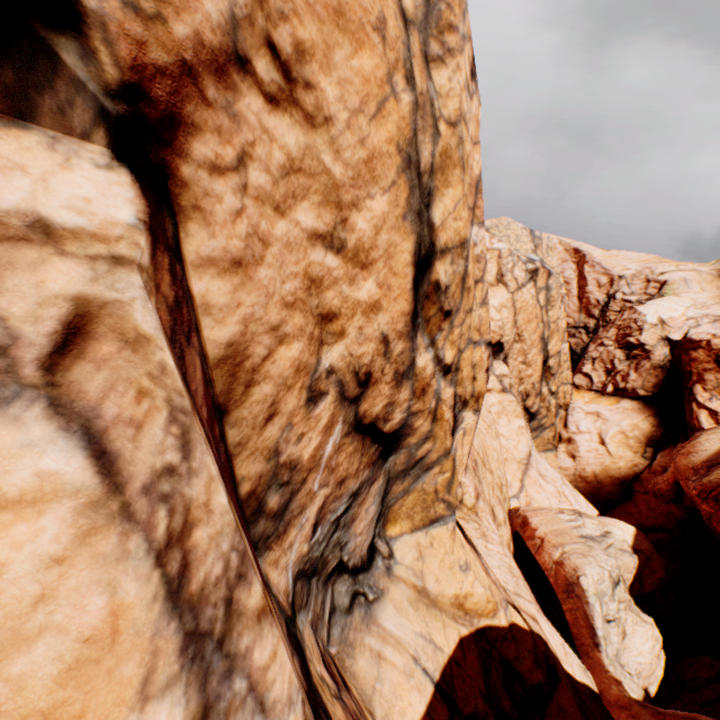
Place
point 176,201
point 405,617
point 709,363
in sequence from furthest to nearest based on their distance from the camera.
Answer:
point 709,363
point 405,617
point 176,201

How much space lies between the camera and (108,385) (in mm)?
2123

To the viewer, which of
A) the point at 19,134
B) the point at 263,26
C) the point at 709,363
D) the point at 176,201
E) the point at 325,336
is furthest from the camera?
the point at 709,363

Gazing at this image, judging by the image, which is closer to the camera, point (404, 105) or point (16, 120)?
point (16, 120)

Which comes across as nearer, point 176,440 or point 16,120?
point 176,440

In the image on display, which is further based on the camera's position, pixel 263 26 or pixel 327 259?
pixel 327 259

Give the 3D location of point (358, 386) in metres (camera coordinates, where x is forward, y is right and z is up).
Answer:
(6.96, -0.03, -0.51)

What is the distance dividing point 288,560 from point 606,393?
38.6 meters

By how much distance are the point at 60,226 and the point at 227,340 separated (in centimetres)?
206

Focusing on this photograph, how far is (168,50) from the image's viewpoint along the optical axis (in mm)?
3166

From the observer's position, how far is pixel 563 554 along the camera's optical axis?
51.2 ft

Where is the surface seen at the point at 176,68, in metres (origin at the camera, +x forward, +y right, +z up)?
(3.24, -1.66, 2.63)

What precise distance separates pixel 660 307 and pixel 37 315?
45.8 m

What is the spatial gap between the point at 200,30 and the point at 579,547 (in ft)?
67.1

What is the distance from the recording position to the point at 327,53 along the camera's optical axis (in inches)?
188

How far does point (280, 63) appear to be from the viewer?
14.1ft

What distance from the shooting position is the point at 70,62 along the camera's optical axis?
8.60 ft

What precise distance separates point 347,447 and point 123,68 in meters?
6.25

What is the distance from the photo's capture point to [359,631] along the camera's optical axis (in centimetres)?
848

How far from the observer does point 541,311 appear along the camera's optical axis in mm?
29750

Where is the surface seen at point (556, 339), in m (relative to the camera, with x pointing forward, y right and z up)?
(31.61, 17.24, 1.83)

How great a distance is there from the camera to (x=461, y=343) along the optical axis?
33.0 feet

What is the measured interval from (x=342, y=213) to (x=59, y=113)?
3.52 meters
